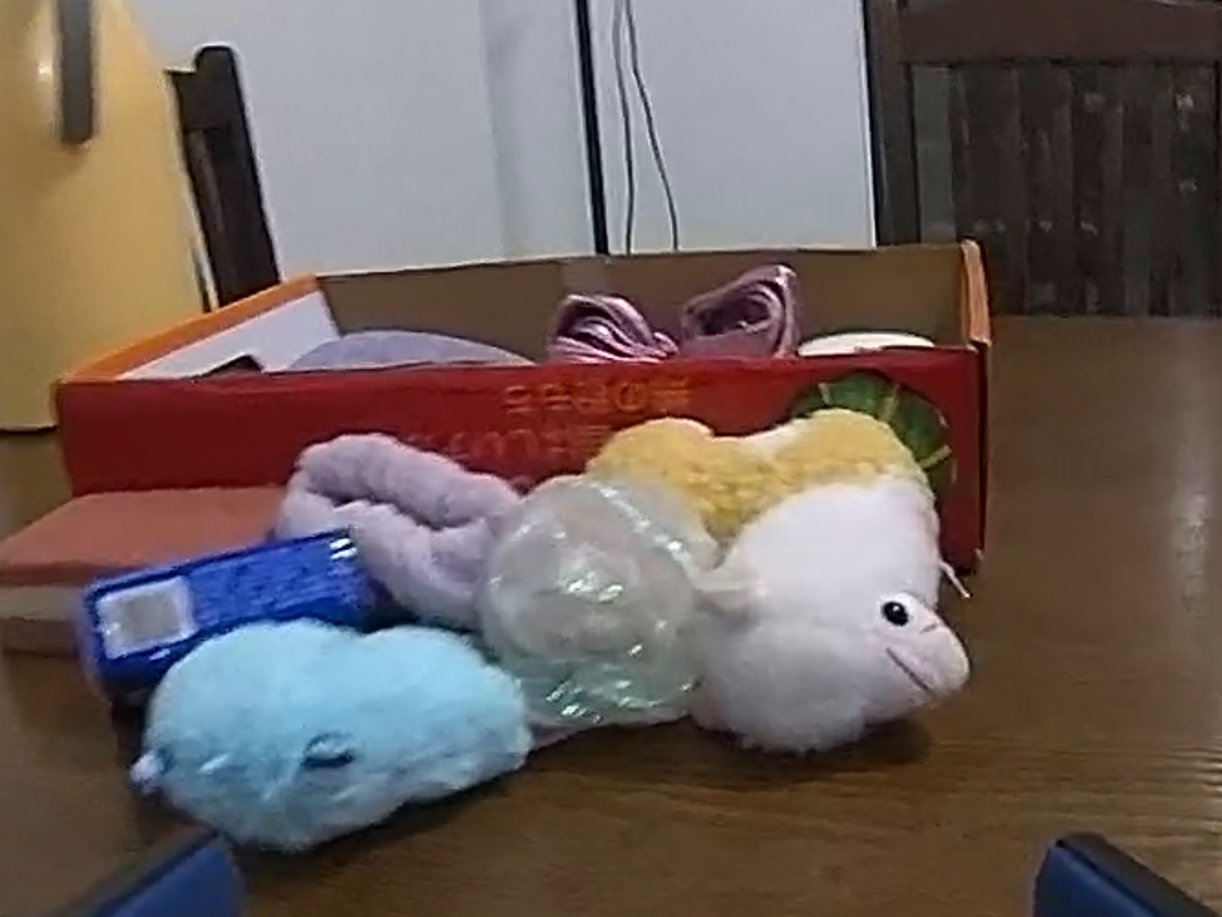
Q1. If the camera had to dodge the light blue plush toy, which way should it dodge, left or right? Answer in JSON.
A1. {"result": "right"}

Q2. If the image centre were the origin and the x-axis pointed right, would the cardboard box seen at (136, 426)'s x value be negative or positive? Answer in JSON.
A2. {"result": "negative"}

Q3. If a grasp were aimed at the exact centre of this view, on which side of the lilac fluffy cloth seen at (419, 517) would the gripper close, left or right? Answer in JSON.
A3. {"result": "right"}

